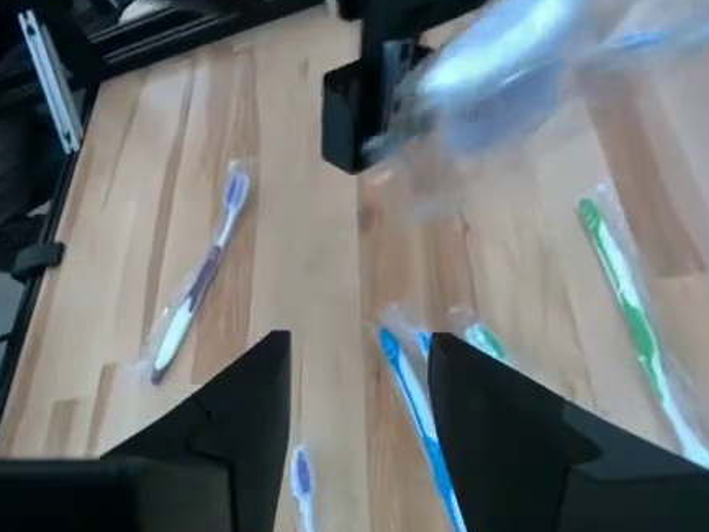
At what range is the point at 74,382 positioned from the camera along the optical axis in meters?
0.419

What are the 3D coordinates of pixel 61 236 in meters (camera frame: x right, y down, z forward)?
(-0.297, -0.030, 0.513)

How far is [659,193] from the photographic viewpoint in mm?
350

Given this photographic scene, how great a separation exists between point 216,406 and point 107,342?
0.408 m

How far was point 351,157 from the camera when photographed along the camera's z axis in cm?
19.2

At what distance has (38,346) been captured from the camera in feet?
1.483

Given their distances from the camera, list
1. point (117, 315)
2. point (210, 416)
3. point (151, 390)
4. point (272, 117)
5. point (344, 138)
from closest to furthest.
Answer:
point (210, 416) < point (344, 138) < point (151, 390) < point (117, 315) < point (272, 117)

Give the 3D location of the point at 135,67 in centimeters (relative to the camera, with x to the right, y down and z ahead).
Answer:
(-26.6, -24.0, 61.8)

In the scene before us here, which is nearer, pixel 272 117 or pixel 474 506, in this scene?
pixel 474 506

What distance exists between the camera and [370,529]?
0.304 m

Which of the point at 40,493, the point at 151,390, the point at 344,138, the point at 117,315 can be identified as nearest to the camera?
the point at 40,493

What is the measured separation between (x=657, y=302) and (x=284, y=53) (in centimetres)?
40.9

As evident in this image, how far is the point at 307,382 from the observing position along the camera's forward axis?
0.359m

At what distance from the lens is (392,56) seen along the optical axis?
17.6 cm

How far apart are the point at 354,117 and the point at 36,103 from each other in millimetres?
655

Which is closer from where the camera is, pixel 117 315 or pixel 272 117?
pixel 117 315

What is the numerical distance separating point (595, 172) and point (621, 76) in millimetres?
88

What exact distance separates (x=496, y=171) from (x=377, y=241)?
0.100m

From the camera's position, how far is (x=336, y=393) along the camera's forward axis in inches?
13.75

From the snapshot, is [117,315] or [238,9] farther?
[238,9]

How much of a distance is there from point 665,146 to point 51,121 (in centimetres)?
65.6

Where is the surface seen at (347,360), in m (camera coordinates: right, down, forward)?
(-0.005, 0.064, 0.358)

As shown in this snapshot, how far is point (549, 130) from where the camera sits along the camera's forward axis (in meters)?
0.398
